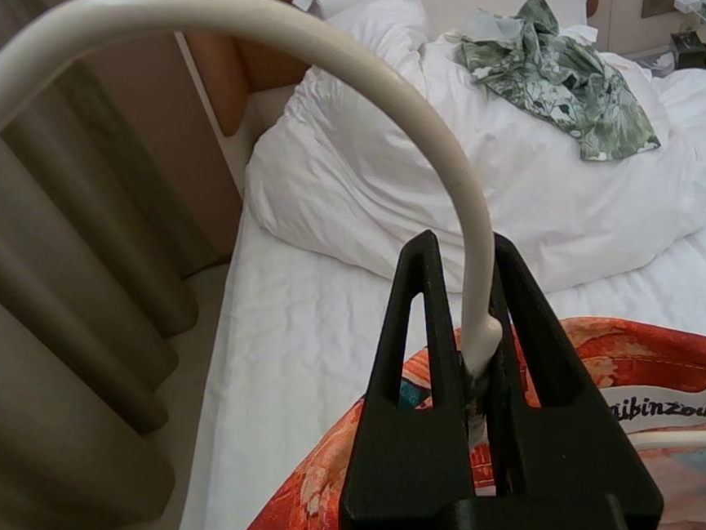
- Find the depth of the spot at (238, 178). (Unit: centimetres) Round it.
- Its depth is about 154 cm.
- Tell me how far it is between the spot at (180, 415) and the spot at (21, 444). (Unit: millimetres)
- Estimated: 690 mm.
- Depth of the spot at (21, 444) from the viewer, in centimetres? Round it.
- Looks like 108 cm.
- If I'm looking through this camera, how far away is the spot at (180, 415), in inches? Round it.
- It's about 69 in away.
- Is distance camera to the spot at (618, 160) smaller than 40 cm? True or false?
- False
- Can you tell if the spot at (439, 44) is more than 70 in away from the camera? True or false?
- False
